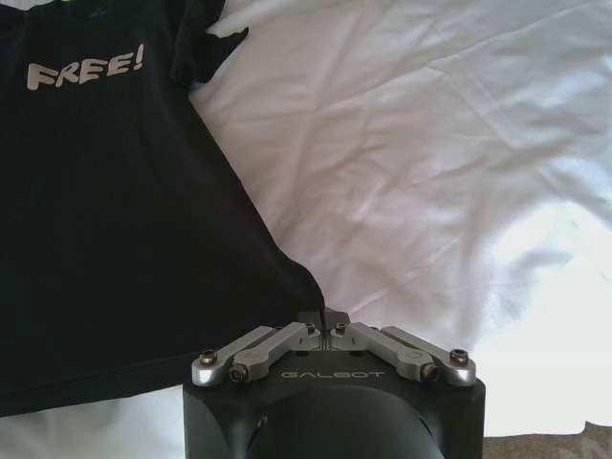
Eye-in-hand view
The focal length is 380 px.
(1) How far away from the viewer does the spot at (63,261) sit? (in centimeters)
Solution: 32.2
(2) What margin of depth does the spot at (261,40) have over the spot at (49,180)? (in centimeters)
Solution: 10.0
(3) Estimate how far from the lens the spot at (375,191) is. (in centimeters)
Solution: 33.2
